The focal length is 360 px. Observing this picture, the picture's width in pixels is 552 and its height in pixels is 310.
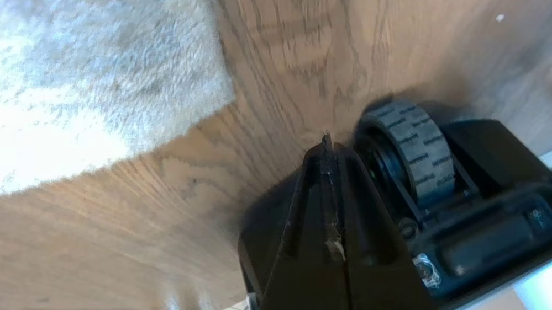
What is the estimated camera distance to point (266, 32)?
31.0 cm

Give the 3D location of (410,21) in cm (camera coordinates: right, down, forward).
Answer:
(14.4, -14.2, 37.7)

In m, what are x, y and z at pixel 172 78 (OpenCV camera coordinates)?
(-0.081, -0.060, 0.289)

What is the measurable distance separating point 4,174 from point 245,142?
232 mm

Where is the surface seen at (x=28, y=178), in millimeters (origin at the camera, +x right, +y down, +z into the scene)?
(-211, 21, 316)

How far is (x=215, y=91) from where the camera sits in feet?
1.09

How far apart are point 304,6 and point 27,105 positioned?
219 millimetres

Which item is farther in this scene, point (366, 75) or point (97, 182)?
point (366, 75)

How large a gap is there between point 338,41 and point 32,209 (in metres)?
0.35

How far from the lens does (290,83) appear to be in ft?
1.25

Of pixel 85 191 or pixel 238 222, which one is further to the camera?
pixel 238 222

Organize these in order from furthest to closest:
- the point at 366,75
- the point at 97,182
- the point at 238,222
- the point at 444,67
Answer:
the point at 238,222 → the point at 444,67 → the point at 366,75 → the point at 97,182

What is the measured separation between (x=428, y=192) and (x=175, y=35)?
30.6 centimetres

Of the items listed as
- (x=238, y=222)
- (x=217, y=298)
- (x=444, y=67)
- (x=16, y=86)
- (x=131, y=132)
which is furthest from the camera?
(x=217, y=298)

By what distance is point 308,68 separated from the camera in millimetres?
372

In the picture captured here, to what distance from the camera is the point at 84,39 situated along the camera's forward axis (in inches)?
9.24

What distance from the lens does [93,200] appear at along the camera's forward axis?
0.41 m

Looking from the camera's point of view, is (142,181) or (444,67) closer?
(142,181)

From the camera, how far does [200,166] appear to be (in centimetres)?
44.2

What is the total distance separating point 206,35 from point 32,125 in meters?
0.14

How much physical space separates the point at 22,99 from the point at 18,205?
0.539ft

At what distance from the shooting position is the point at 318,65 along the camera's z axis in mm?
375

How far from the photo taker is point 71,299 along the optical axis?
617mm
